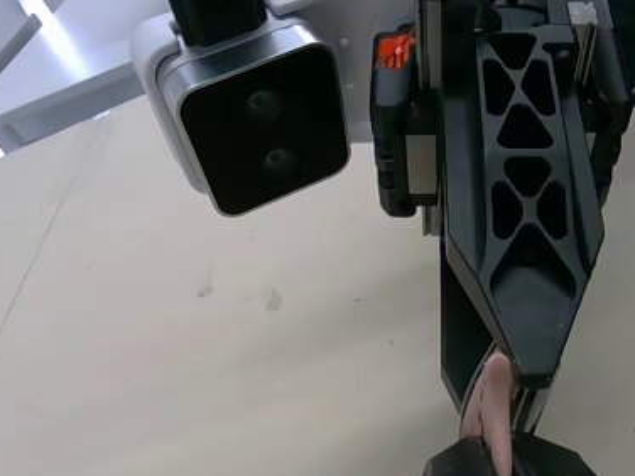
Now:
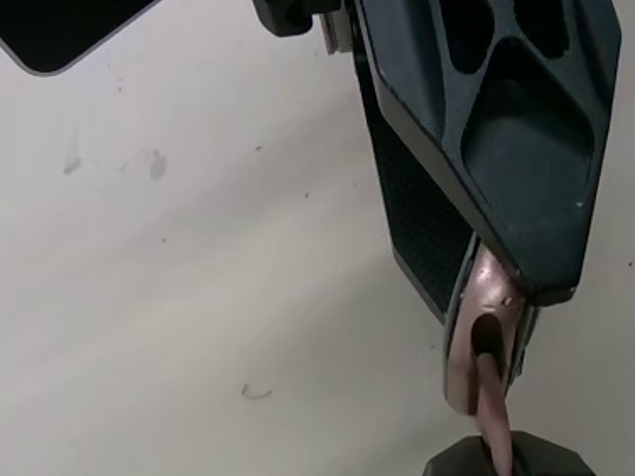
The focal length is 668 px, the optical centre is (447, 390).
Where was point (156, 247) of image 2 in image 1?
[262, 365]
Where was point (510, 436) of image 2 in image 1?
on the gripper
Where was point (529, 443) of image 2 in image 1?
on the gripper
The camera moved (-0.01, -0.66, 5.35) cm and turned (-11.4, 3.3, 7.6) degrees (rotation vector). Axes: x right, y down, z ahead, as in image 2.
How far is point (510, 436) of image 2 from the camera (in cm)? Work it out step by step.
In image 1: it moves with the camera, so can't triangulate
Depth by eye: about 8.7 cm
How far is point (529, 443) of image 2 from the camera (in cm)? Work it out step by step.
In image 1: it moves with the camera, so can't triangulate
Depth by eye: about 8.6 cm
